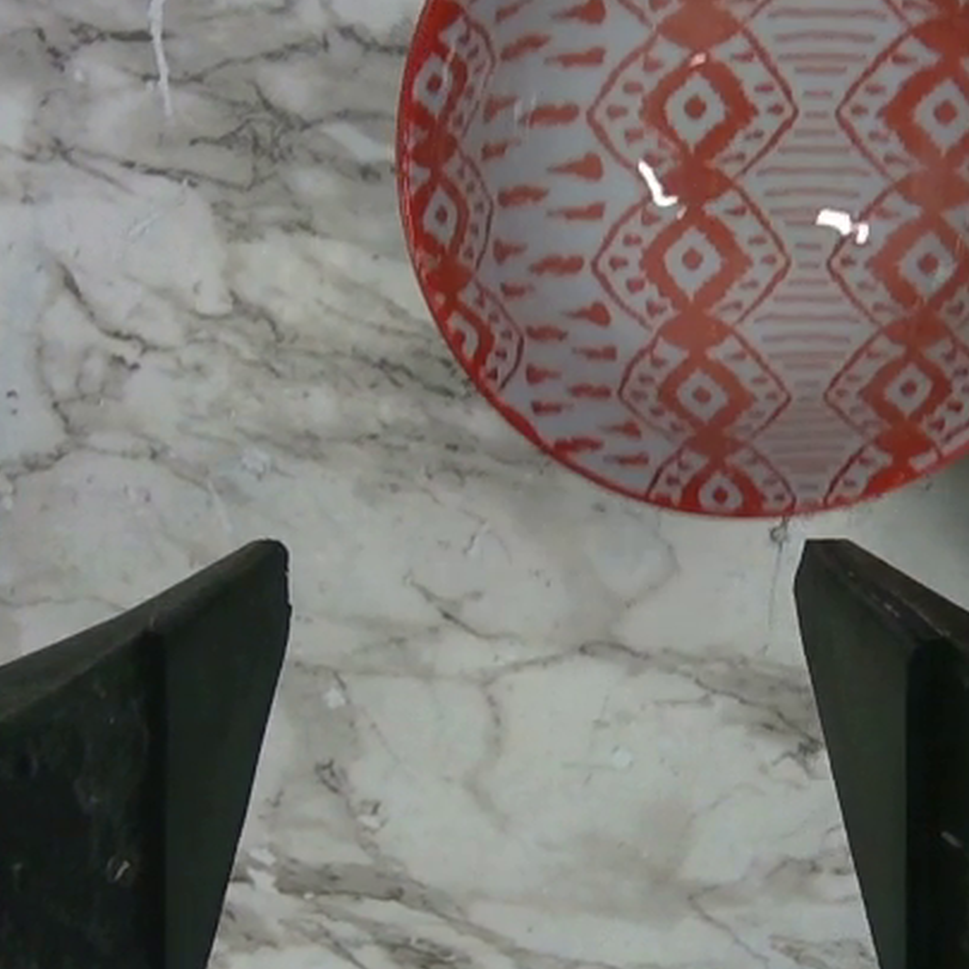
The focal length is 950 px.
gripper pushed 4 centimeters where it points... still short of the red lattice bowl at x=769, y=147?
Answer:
yep
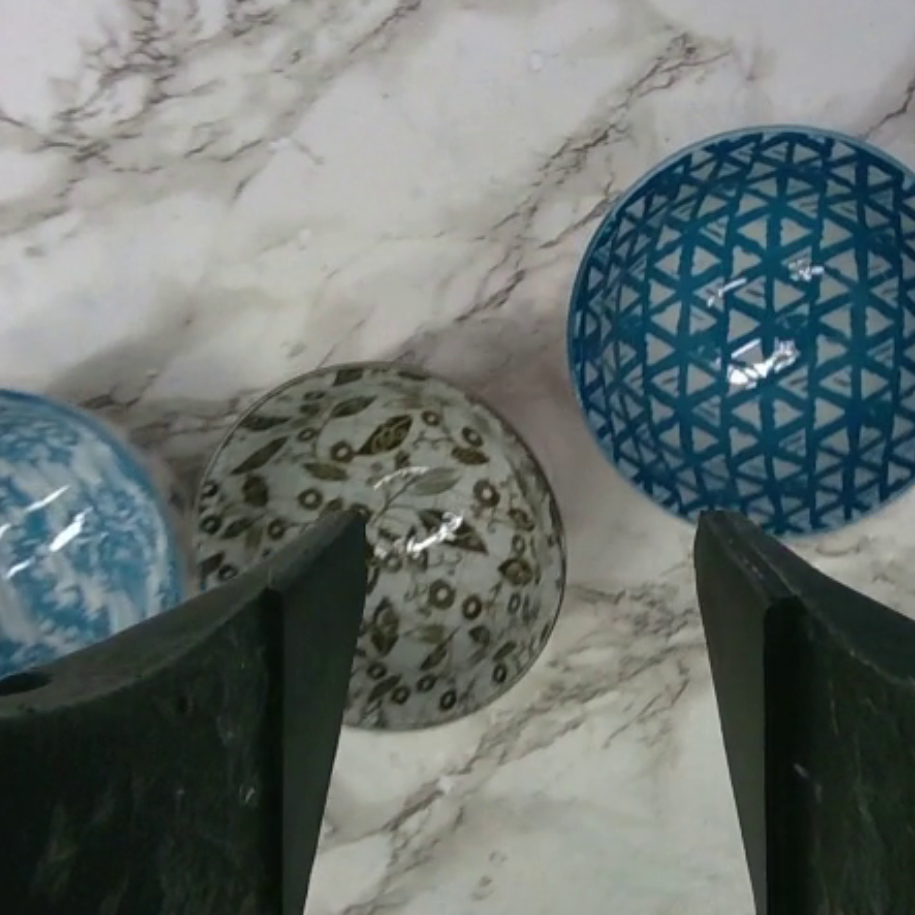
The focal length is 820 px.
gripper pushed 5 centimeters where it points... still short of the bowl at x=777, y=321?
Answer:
yep
